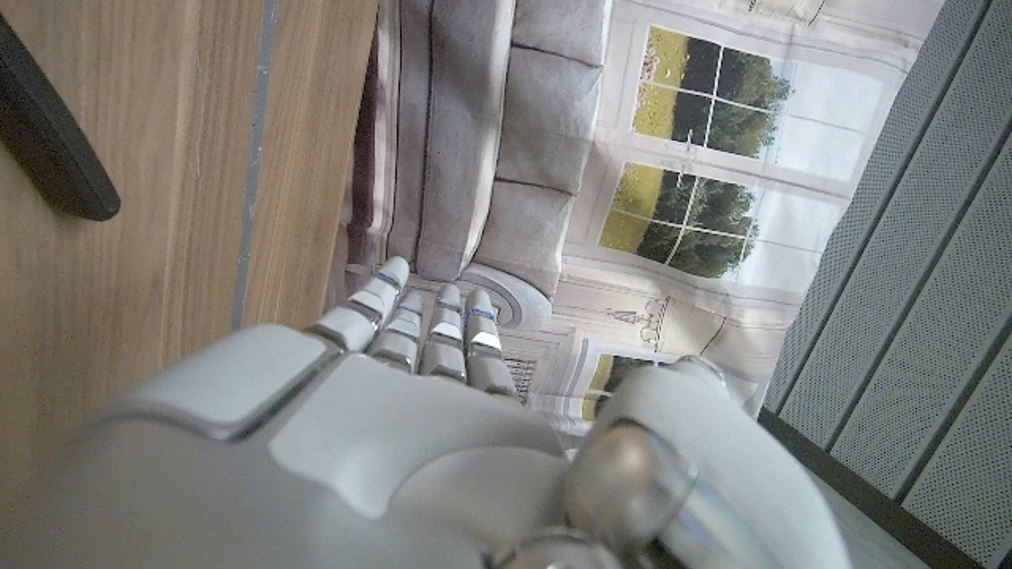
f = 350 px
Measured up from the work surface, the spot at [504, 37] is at 19 centimeters.
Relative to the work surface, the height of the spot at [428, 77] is 9 centimeters.
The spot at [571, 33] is 29 centimeters above the work surface.
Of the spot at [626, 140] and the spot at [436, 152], the spot at [436, 152] is lower.
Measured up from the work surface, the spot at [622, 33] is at 36 centimeters.
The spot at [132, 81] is 0 centimeters above the work surface.
